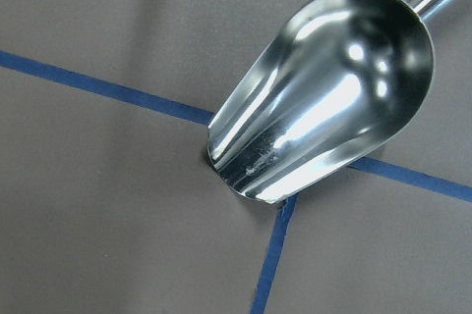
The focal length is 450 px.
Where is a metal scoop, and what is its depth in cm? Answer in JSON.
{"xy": [341, 78], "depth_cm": 29.8}
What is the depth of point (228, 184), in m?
0.319
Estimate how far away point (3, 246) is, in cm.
31.8
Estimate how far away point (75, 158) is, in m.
0.317
